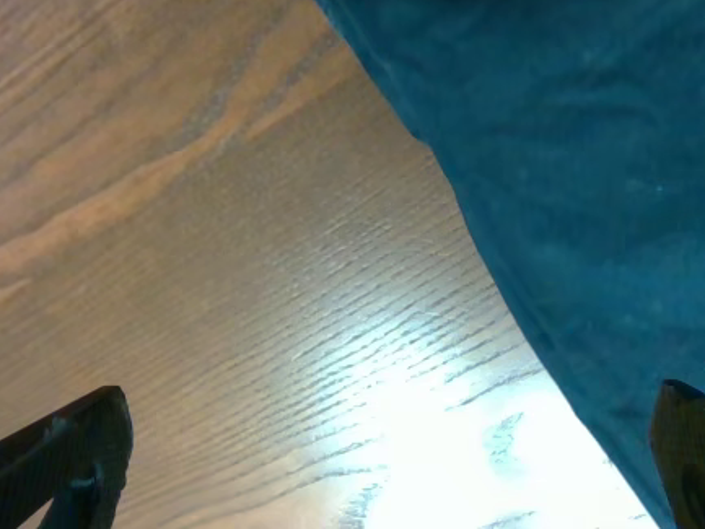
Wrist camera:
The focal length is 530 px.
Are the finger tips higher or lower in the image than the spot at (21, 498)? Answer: The finger tips are higher in the image.
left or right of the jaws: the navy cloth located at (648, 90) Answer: I'd say right.
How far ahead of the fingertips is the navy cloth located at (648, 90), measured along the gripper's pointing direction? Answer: Around 0.154 m forward.
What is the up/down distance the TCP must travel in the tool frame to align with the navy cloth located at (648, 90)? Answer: Offset is 0.034 m up.
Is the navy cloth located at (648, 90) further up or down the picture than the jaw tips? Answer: The navy cloth located at (648, 90) is further up in the picture.
